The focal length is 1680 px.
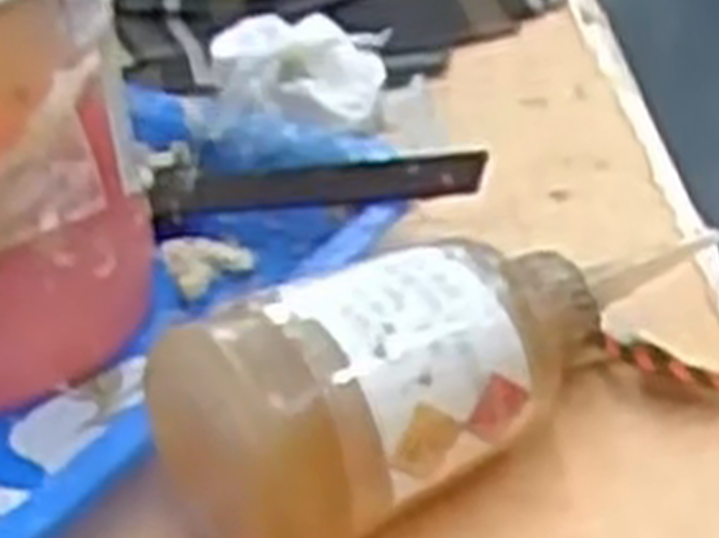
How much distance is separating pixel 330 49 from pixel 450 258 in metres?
0.207

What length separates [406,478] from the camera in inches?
15.79

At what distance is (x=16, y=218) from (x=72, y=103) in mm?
34

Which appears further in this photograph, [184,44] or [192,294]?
[184,44]

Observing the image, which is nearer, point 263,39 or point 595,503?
point 595,503

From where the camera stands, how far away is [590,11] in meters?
0.681

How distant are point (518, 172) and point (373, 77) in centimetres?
8.4

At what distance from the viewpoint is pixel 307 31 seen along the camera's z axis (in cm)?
62.0

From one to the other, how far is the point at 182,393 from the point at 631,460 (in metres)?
0.119

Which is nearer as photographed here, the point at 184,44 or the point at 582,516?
the point at 582,516

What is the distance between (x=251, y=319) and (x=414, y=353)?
0.039 metres

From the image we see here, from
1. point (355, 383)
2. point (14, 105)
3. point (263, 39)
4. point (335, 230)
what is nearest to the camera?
point (355, 383)

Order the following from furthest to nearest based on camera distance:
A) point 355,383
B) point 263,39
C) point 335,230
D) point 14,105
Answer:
point 263,39, point 335,230, point 14,105, point 355,383

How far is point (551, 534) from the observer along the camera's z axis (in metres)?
0.417

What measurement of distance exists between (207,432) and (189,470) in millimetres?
18

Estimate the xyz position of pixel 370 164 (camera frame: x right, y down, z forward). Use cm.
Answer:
(0.4, -3.3, 53.1)

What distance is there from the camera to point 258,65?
0.628m

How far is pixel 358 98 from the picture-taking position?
60.7cm

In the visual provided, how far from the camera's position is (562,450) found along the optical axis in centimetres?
43.8

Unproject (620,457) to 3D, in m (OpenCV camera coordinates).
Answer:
(0.069, 0.050, 0.438)

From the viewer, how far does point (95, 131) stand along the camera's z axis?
18.77 inches

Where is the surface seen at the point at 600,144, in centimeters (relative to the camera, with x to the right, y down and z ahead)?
(8.3, -4.3, 57.9)

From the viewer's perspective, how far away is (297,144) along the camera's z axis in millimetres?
553
